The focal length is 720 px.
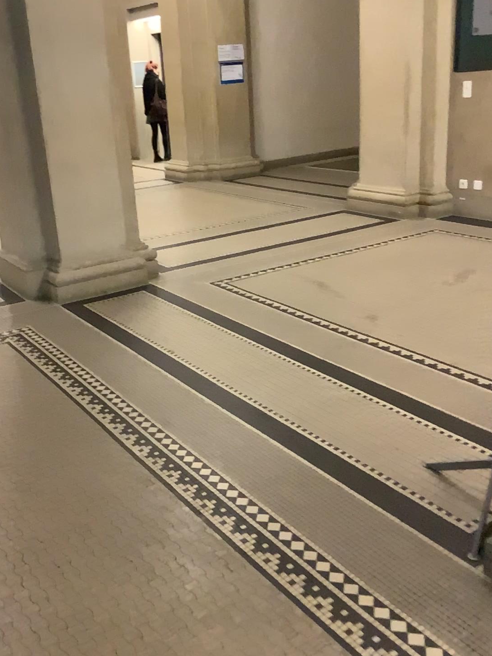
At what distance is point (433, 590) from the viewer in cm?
213

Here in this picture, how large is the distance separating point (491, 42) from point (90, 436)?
7.07 ft

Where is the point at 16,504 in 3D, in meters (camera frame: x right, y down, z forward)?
(-0.84, 0.64, 2.62)

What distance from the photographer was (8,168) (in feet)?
16.0

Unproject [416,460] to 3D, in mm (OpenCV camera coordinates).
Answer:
(644, 499, 2782)

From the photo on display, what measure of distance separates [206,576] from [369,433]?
1052 mm

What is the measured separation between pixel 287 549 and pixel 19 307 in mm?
3153

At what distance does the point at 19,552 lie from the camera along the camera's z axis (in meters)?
2.36

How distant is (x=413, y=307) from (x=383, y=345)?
0.60m

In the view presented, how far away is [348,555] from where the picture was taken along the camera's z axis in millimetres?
2286

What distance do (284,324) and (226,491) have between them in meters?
1.76

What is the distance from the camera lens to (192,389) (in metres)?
3.51

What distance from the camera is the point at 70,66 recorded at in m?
4.70

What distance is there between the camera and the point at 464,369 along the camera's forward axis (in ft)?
11.5

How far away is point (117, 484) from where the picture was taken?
2.74 metres

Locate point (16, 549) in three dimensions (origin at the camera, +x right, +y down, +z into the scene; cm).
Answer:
(-75, 72, 237)

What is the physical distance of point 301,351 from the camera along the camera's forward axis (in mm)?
3887

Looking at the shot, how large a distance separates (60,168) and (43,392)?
195 centimetres
